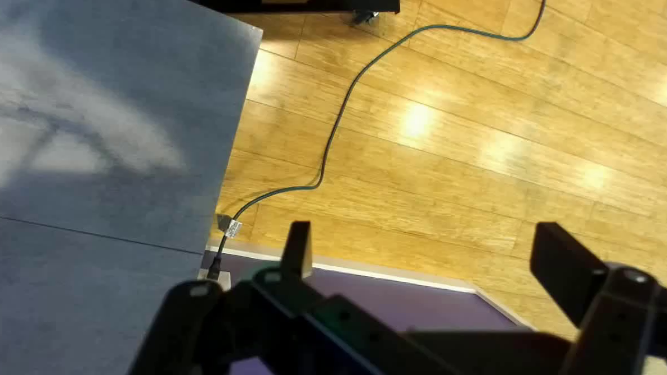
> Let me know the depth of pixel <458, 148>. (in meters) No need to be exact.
roughly 1.50 meters
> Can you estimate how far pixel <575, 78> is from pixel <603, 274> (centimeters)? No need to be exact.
roughly 175 centimeters
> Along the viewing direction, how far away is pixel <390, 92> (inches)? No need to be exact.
roughly 55 inches
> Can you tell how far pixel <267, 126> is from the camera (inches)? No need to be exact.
roughly 51 inches
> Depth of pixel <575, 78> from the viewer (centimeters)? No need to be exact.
roughly 158 centimeters
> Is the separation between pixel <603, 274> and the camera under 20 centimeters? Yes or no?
yes
